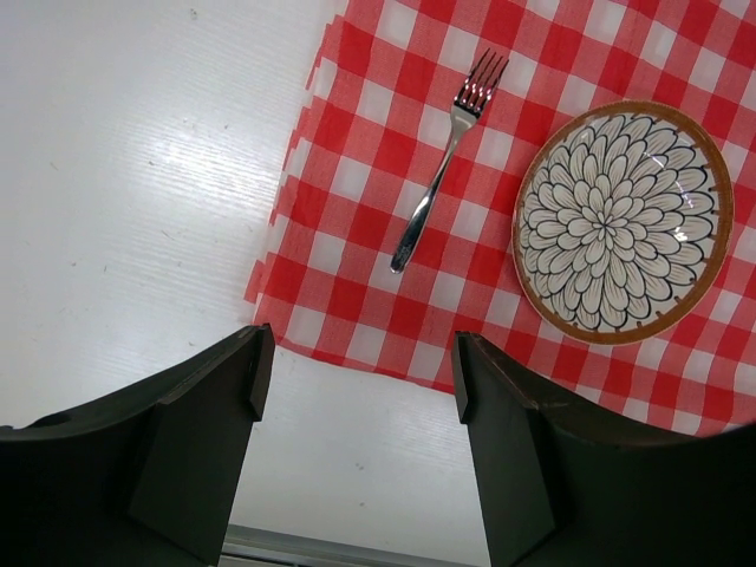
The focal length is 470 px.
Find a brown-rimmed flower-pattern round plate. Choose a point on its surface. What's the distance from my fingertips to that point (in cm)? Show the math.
Where the fingertips would meet: pixel (359, 339), depth ≈ 14.9 cm
Brown-rimmed flower-pattern round plate: pixel (623, 221), depth ≈ 41.8 cm
Forward = object depth − fingertip depth = 41.8 − 14.9 = 26.9 cm
Right of the fingertips ≈ 22.8 cm
Down from the fingertips ≈ -7.7 cm
Straight-line distance = √(forward² + right² + down²) = √(26.9² + 22.8² + (-7.7)²) = 36.1 cm
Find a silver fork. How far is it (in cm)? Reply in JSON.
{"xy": [443, 165], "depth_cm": 38.6}
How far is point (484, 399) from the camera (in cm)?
11.5
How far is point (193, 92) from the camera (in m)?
0.354
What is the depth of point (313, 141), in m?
0.366
